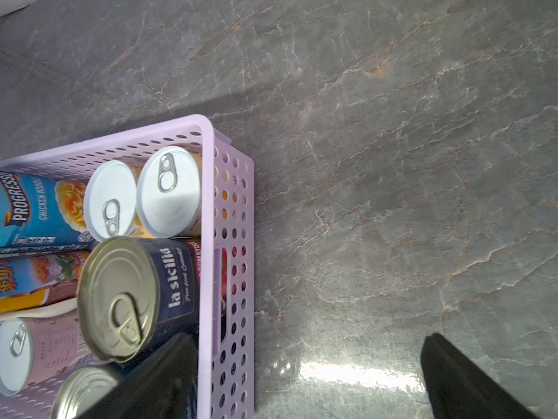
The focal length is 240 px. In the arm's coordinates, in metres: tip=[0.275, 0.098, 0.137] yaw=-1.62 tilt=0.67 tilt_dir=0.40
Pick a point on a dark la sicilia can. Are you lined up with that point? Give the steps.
Dark la sicilia can: pixel (121, 297)
Where the gripper would land if lowered straight down: (353, 294)
Error right in the picture ≈ -0.129 m
Error up in the picture ≈ 0.008 m
Picture right, in the arm's axes = (cos(yaw), sin(yaw)) = (cos(-1.62), sin(-1.62)) = (-0.049, -0.999)
Picture up, in the arm's axes = (-sin(yaw), cos(yaw)) = (0.999, -0.049)
Move = error right × picture right + error up × picture up = -0.129 × (-0.049, -0.999) + 0.008 × (0.999, -0.049) = (0.014, 0.128) m
New position = tip + move = (0.275, 0.098) + (0.014, 0.128) = (0.289, 0.226) m
Length of the move = √(0.014² + 0.128²) = 0.129 m
Lined up (within 0.02 m)? 0.129 ≥ 0.02, so no
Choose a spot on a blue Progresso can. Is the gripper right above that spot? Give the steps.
Blue Progresso can: pixel (24, 210)
Where the gripper would land if lowered straight down: (353, 294)
Error right in the picture ≈ -0.300 m
Error up in the picture ≈ 0.068 m
Picture right, in the arm's axes = (cos(yaw), sin(yaw)) = (cos(-1.62), sin(-1.62)) = (-0.049, -0.999)
Picture up, in the arm's axes = (-sin(yaw), cos(yaw)) = (0.999, -0.049)
Move = error right × picture right + error up × picture up = -0.300 × (-0.049, -0.999) + 0.068 × (0.999, -0.049) = (0.083, 0.296) m
New position = tip + move = (0.275, 0.098) + (0.083, 0.296) = (0.358, 0.394) m
Length of the move = √(0.083² + 0.296²) = 0.307 m
Lined up (within 0.02 m)? 0.307 ≥ 0.02, so no
